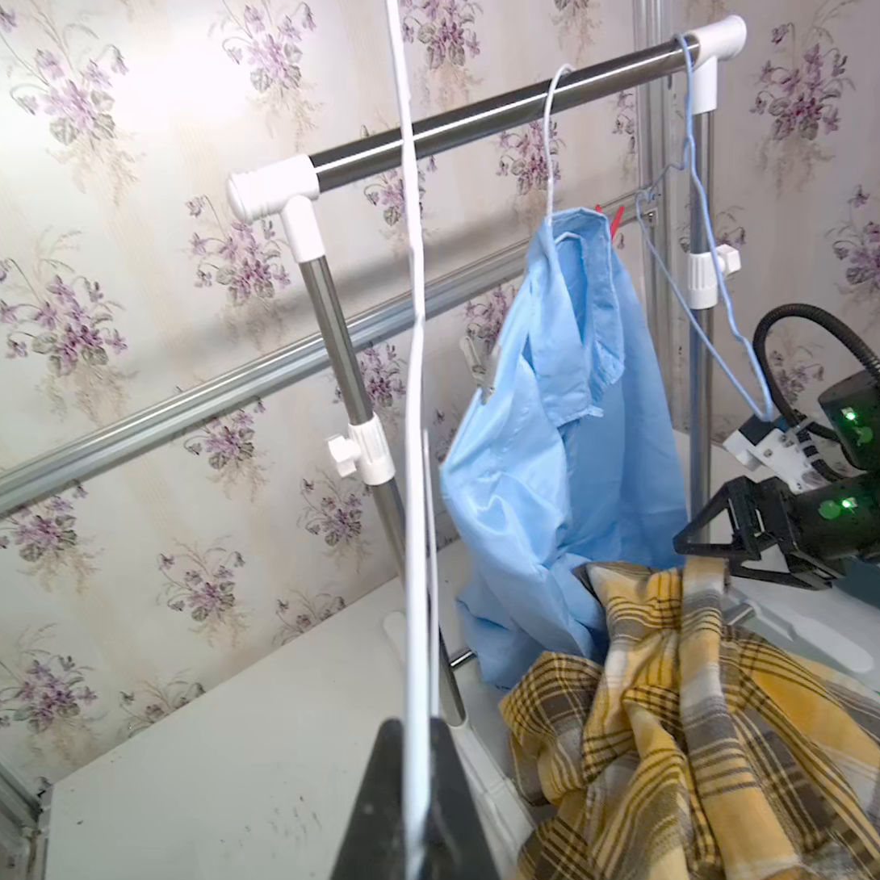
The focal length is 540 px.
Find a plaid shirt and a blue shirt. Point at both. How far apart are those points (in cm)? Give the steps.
Plaid shirt: at (729, 777), depth: about 36.4 cm
Blue shirt: at (551, 416), depth: about 49.6 cm
Difference across the image: about 24.6 cm
Depth difference = 49.6 - 36.4 = 13.2 cm
Straight-line distance = sqrt(difference across the image^2 + depth difference^2) = sqrt(24.6^2 + 13.2^2) = 27.9 cm
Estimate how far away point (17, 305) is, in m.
0.574
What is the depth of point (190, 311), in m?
0.660
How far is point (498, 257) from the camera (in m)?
0.799
